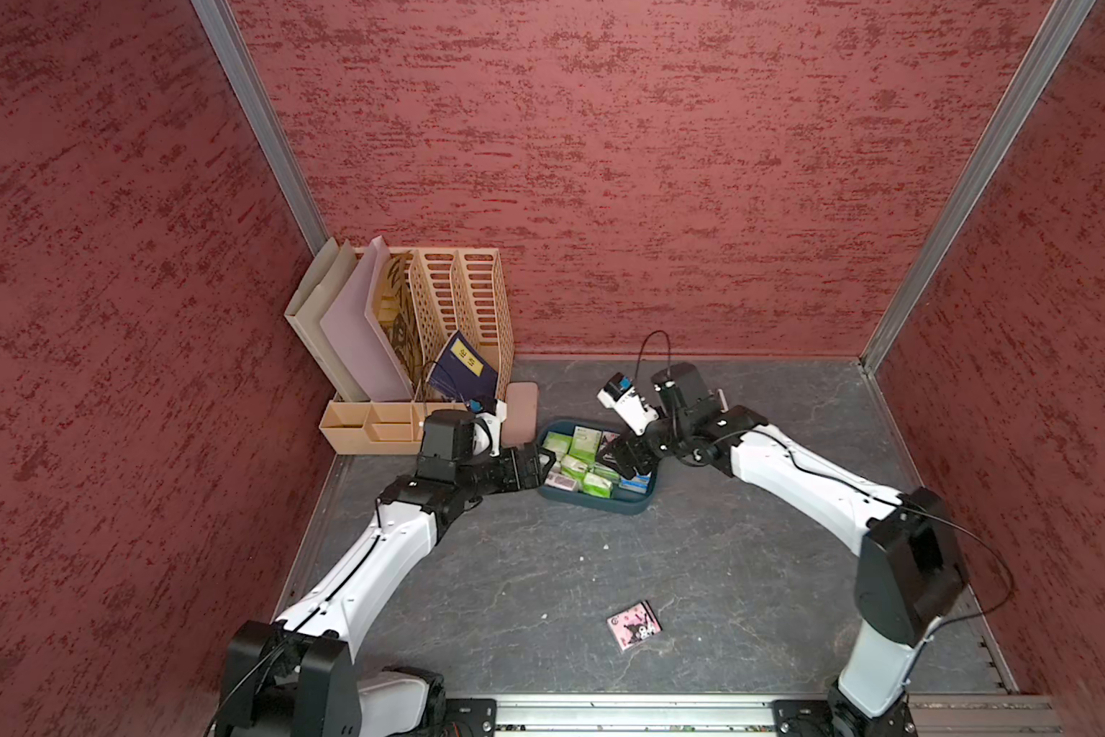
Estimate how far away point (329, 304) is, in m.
0.895
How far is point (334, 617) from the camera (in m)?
0.446
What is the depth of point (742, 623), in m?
0.858
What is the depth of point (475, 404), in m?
0.768
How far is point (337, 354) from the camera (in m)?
0.924
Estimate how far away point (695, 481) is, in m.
1.019
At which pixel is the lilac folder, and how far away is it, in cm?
(347, 326), 92.6 cm
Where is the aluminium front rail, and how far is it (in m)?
(998, 732), 0.765 m
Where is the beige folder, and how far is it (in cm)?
(325, 274), 93.7 cm
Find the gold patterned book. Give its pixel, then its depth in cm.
(391, 311), 100.5 cm
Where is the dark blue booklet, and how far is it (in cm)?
(463, 371), 107.9 cm
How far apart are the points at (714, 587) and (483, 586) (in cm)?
39.6
